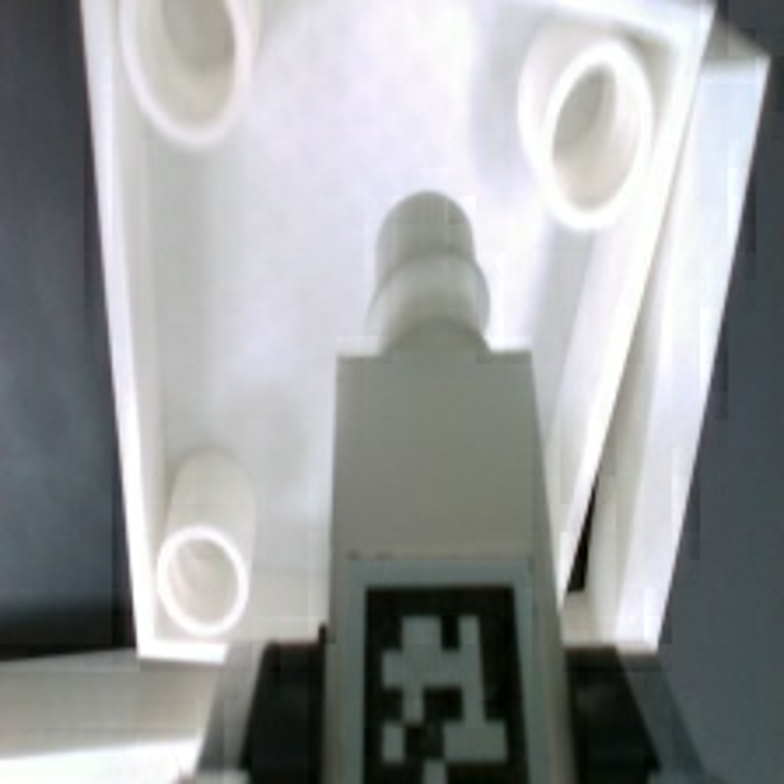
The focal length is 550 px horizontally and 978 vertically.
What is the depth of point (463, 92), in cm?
18.0
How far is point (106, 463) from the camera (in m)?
0.221
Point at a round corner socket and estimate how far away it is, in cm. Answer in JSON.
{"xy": [586, 110], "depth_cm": 18.3}
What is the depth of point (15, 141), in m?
0.179
